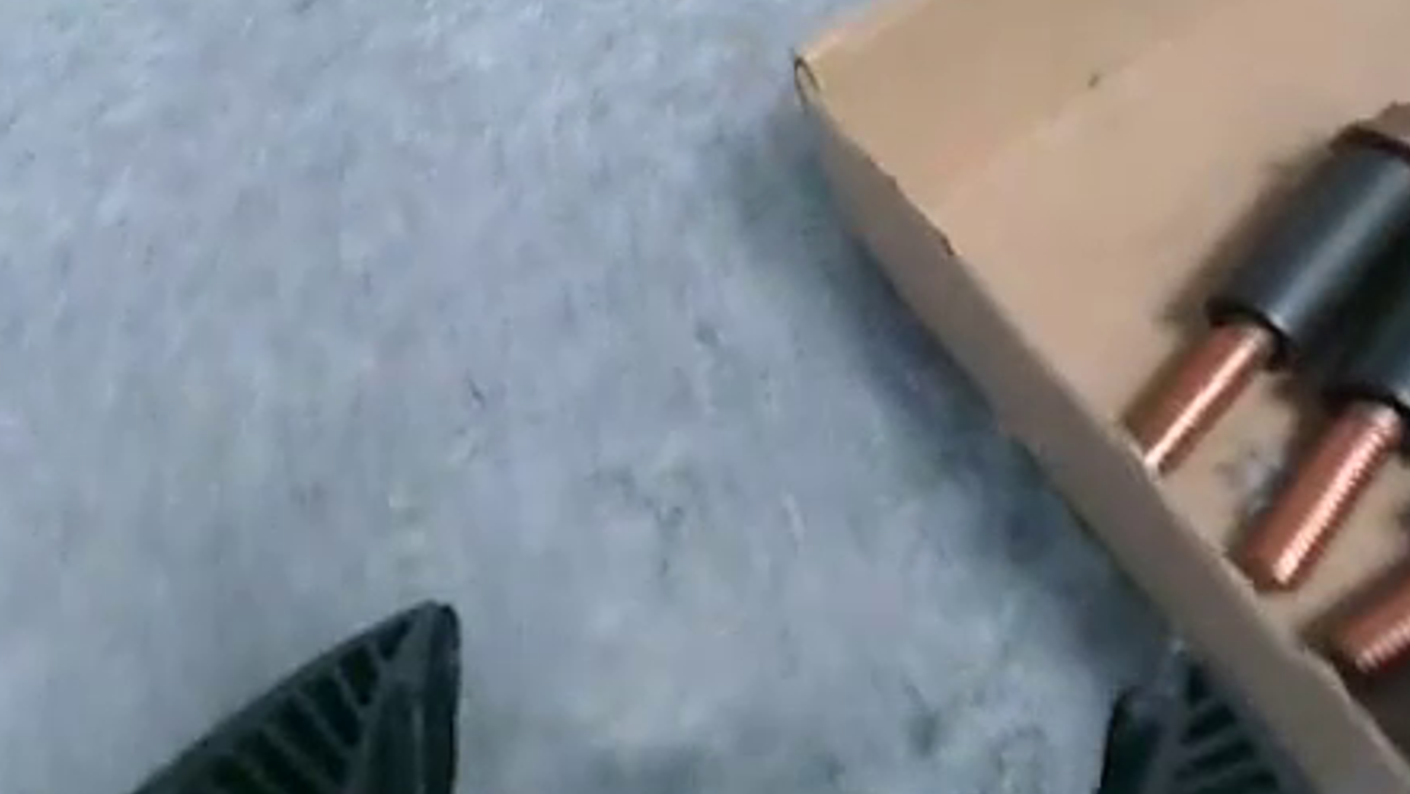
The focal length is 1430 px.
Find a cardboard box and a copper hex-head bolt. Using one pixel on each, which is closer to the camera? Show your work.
Cardboard box: at (1060, 122), depth: about 26.8 cm
Copper hex-head bolt: at (1386, 170), depth: about 22.4 cm
Comparison: 22.4 < 26.8
Closer to the camera: copper hex-head bolt
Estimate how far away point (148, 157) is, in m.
0.369
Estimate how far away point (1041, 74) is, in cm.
26.0
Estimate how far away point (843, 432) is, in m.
0.256
